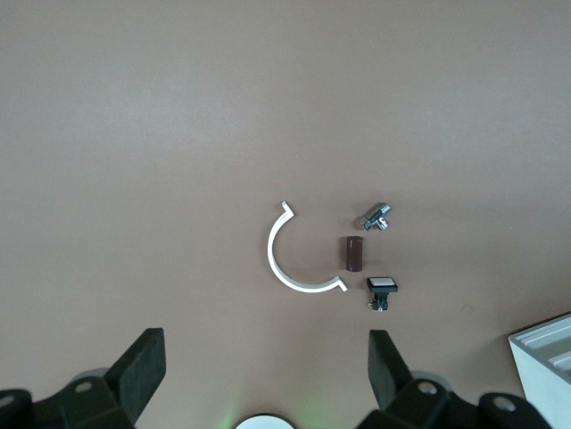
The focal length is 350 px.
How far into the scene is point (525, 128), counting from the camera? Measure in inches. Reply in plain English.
24.3 inches, roughly.
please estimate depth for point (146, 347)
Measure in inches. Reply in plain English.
It's about 5.2 inches away.
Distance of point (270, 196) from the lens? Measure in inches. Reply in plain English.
Estimated at 24.6 inches.
